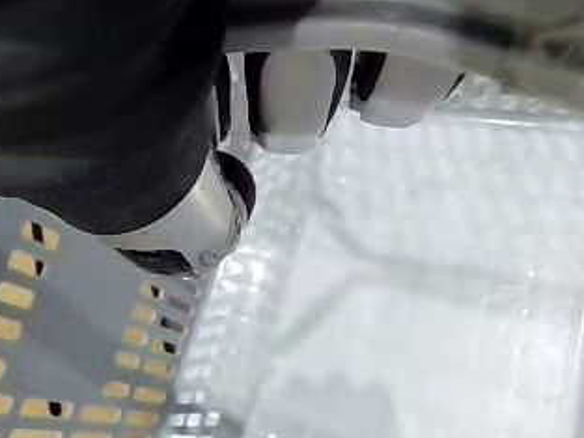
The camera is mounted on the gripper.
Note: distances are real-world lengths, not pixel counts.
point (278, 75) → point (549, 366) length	274 millimeters
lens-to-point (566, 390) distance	307 millimeters
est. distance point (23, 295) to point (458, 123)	269 millimeters
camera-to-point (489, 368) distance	319 millimeters
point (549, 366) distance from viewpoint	313 millimeters
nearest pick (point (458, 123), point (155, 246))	point (155, 246)
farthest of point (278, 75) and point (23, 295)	point (23, 295)
